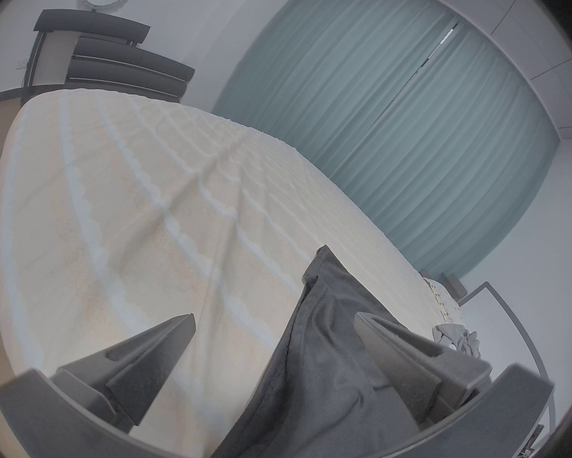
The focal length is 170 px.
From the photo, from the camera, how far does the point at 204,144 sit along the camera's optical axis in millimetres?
335

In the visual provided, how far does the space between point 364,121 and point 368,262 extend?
4.698 ft

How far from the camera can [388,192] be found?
4.691 ft

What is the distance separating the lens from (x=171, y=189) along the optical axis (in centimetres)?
18.1

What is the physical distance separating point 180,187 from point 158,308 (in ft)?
0.491

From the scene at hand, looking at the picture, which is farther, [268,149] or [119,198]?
[268,149]

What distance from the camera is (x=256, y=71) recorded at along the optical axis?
4.957ft

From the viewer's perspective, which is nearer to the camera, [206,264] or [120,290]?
[120,290]

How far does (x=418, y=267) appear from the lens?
1.484m

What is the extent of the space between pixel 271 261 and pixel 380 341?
0.539 feet

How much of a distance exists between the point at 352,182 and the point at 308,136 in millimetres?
592

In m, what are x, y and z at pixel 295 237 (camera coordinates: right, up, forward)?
(0.015, -0.015, 0.296)

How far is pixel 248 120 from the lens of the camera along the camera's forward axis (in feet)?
5.673

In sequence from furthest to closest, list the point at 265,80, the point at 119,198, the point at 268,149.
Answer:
the point at 265,80
the point at 268,149
the point at 119,198

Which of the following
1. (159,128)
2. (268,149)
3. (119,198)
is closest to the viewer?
(119,198)

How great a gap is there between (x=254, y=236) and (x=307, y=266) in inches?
3.65

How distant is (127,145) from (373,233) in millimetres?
1007

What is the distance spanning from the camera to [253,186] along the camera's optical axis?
1.084 feet

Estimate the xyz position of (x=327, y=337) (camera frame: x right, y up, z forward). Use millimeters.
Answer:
(47, -119, 171)

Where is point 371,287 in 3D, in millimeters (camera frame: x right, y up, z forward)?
(193, -130, 361)

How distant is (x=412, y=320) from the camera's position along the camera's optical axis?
40.9cm

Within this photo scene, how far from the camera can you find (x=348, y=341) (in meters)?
0.184
